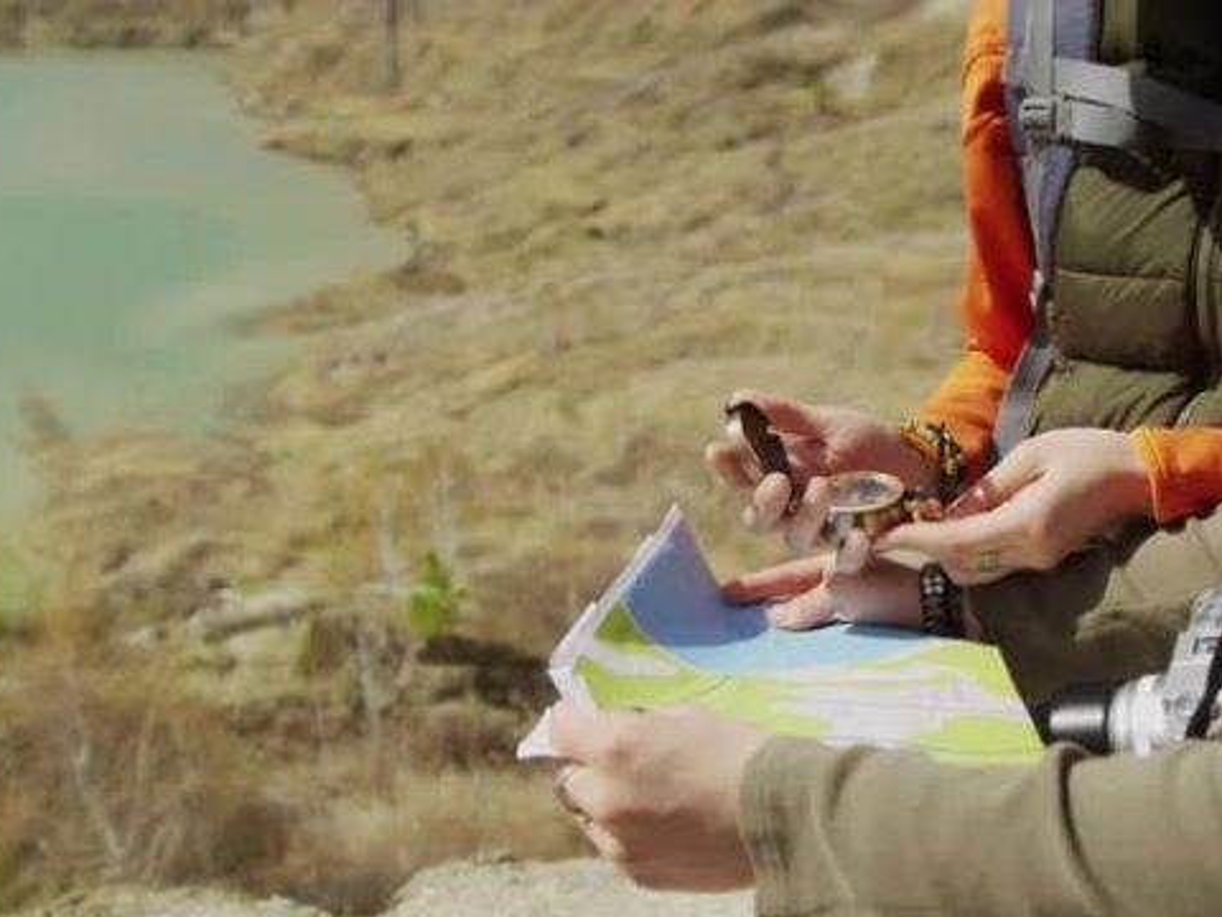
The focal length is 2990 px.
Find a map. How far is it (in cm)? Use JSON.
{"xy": [780, 666], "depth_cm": 153.4}
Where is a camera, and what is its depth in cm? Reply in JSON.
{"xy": [1179, 689], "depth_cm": 141.5}
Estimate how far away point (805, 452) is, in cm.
168.9
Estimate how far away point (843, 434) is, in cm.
169.5
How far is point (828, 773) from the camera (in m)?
1.225
